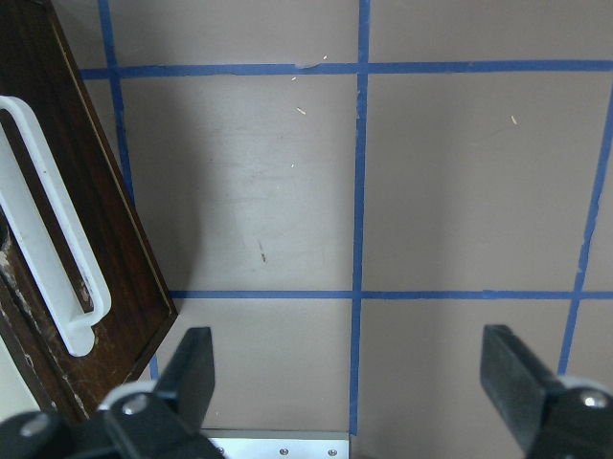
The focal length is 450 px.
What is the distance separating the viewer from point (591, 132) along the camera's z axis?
43.0 cm

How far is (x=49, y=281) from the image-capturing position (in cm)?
30.4

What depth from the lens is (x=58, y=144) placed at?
367 millimetres

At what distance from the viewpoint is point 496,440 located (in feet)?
1.797

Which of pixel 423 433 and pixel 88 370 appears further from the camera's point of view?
pixel 423 433

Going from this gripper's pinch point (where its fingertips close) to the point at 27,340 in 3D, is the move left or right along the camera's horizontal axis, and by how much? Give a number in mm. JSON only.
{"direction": "left", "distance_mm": 194}

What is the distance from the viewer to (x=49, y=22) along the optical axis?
396 mm

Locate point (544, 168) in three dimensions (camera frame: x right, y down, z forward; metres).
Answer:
(0.227, -0.058, 0.442)

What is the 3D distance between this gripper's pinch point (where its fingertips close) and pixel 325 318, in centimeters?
34.7

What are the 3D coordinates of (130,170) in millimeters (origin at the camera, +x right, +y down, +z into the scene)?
(-185, -58, 451)

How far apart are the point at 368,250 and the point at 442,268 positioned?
0.082 metres

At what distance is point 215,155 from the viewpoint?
0.446 metres

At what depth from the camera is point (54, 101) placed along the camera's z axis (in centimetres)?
37.5

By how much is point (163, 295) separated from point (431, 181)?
304 mm

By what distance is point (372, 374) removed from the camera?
0.522m

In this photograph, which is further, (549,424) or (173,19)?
(173,19)

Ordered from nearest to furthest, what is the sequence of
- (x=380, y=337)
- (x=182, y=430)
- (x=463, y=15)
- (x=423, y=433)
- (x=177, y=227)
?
(x=182, y=430)
(x=463, y=15)
(x=177, y=227)
(x=380, y=337)
(x=423, y=433)

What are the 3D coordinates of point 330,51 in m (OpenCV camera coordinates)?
(0.015, -0.163, 0.413)

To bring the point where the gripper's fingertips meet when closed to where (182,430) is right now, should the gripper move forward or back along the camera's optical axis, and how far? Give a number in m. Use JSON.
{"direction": "back", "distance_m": 0.067}

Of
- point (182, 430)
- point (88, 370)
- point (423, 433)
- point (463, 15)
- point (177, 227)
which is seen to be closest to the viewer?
point (182, 430)

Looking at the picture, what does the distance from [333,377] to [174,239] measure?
24.1 centimetres

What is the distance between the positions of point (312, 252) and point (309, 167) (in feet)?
0.300

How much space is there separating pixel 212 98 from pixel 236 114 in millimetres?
26

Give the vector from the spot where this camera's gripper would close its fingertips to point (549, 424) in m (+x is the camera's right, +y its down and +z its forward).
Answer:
(0.037, 0.002, -0.067)

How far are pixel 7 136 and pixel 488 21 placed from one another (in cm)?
39.5

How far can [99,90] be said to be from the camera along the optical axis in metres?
0.427

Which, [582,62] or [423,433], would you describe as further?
[423,433]
